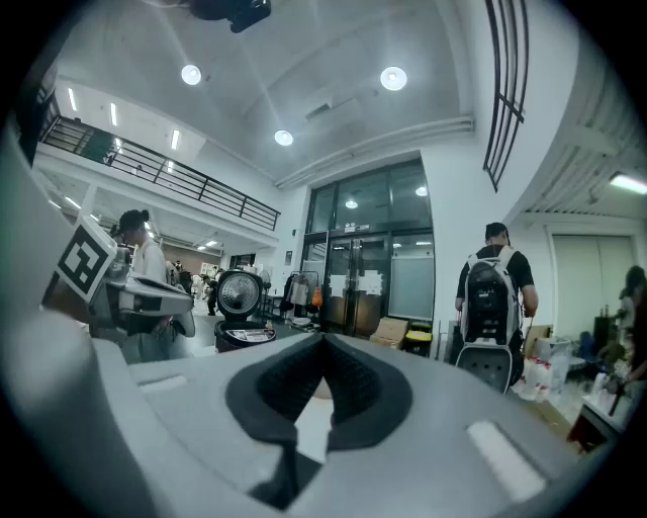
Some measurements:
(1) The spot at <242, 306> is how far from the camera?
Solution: 0.79 m
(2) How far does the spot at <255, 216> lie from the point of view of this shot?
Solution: 4.54 m
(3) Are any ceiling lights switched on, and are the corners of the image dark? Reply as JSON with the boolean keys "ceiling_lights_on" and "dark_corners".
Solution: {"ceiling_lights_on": true, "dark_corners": true}
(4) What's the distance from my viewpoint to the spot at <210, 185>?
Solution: 3.29 m
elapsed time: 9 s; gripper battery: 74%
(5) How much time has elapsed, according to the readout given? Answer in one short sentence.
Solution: The elapsed time is 9 s.
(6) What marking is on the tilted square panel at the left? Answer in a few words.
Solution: A black-and-white blocky square marker
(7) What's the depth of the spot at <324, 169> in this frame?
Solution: 4.27 m
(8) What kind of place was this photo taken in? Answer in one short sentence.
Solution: It is a large indoor hall with a high ceiling and an upper level with railings.
